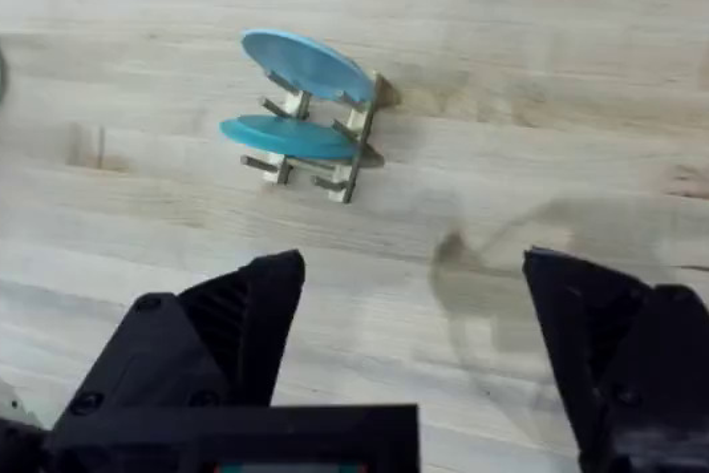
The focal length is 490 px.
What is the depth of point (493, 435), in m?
0.437
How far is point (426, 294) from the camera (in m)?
0.450
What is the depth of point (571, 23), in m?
0.429
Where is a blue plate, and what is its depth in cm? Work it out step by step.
Position in the image: (315, 68)
Edge pixels: (243, 36), (373, 94)
Apparent span = sqrt((373 - 243)**2 + (94 - 36)**2) = 142 px
Real span ~ 10.9 cm
Depth = focal length * real span / apparent span = 490 * 10.9 / 142 = 37.6 cm
